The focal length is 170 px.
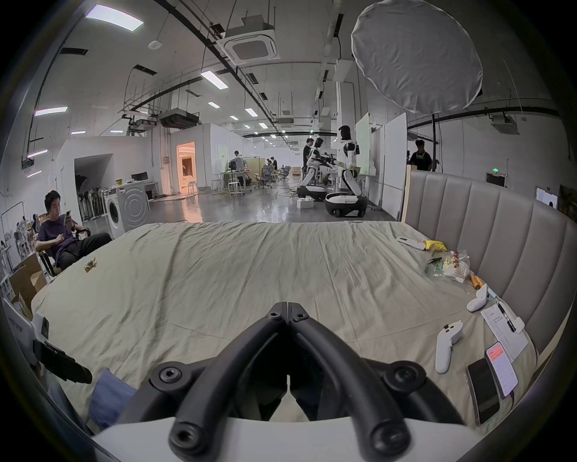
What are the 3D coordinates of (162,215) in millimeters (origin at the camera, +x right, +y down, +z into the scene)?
(-3203, -401, 3560)

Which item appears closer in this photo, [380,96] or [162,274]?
[162,274]

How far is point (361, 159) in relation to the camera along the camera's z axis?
349.7 centimetres

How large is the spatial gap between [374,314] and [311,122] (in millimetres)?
7978

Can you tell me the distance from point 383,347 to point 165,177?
831.7 centimetres

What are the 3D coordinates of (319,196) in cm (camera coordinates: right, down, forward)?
(72.7, -80.9, 388.4)

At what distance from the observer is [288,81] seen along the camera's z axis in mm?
5028

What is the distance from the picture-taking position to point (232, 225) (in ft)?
3.168

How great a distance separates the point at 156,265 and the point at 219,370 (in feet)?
2.278

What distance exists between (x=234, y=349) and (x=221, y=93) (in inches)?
315.30

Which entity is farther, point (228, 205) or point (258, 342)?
point (228, 205)

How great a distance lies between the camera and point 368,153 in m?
3.236

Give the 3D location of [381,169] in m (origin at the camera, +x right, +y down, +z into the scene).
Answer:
(1.943, -1.287, 3.093)

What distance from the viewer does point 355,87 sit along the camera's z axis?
437.7cm

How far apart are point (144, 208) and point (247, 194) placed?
11.215 feet

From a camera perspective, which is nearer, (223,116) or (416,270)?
(416,270)

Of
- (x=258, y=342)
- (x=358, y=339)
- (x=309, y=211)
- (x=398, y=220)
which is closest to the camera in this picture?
(x=258, y=342)

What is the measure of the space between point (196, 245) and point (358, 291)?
689 millimetres

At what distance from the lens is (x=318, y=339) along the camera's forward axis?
0.221ft

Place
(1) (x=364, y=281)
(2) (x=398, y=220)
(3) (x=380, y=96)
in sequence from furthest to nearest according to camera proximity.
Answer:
(3) (x=380, y=96) > (2) (x=398, y=220) > (1) (x=364, y=281)

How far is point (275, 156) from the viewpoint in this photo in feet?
22.346

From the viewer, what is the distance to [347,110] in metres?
4.760

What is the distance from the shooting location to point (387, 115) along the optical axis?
4831 mm
